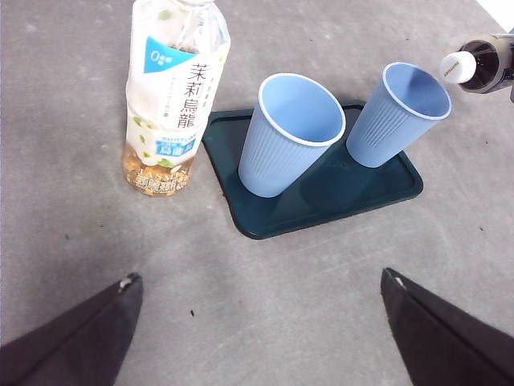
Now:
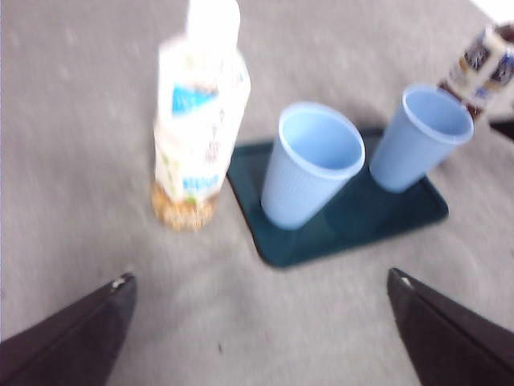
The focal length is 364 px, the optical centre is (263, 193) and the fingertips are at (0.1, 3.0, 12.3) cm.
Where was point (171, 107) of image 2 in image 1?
[144, 64]
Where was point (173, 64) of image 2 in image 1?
[148, 18]
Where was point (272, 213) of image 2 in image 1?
[249, 181]
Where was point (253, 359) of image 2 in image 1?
[226, 324]
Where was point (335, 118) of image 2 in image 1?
[316, 86]
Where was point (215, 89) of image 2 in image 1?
[193, 48]
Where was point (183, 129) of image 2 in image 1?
[157, 89]
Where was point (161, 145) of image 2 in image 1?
[133, 106]
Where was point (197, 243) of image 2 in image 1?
[171, 209]
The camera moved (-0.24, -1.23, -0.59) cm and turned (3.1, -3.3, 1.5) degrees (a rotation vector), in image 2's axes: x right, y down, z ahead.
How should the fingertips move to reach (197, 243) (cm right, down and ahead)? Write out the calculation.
Same point in image 1: (171, 209)
Lens distortion: small
With the camera's turn undone = (171, 209) rotated by (-3.1, 3.3, -1.5) degrees = (193, 231)
Shift in y = 231 − 243 = -12 px
Pixels from centre = 231 − 193 = 38 px
Depth = (focal length × move down − pixels from centre × move ahead) / shift = (364 × (-1.23) − 38 × (-0.59)) / (-12) = (-447.72 − (-22.42)) / (-12) = -425.3 / (-12) = 35.4 cm
Right of the camera ≈ -6.3 cm
Down from the camera ≈ 4.8 cm
Offset = (right, down, depth) − fingertips = (-6.3, 4.8, 35.4) − (0.1, 3.0, 12.3) = (-6.4, 1.8, 23.1) cm
Would closing now pinch that exact spot? no
